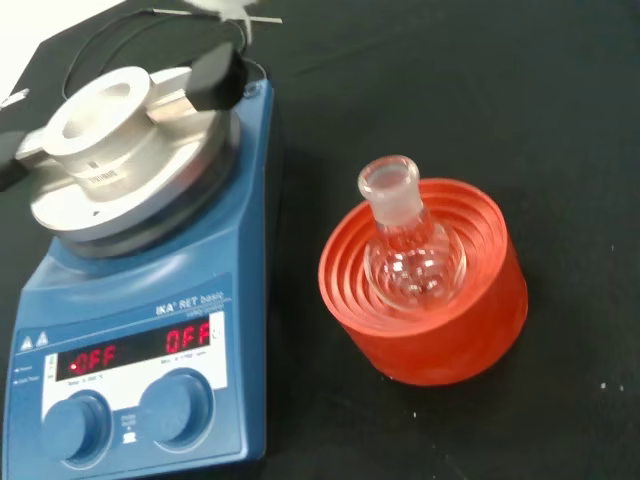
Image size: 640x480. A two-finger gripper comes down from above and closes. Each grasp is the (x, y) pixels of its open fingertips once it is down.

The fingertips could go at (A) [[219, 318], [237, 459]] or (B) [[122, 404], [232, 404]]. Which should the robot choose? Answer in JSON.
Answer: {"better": "B", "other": "misses"}

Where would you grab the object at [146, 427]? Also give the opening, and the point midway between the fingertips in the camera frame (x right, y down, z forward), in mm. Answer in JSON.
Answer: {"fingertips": [[160, 465], [188, 357]], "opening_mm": 52, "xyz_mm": [-73, 83, 303]}

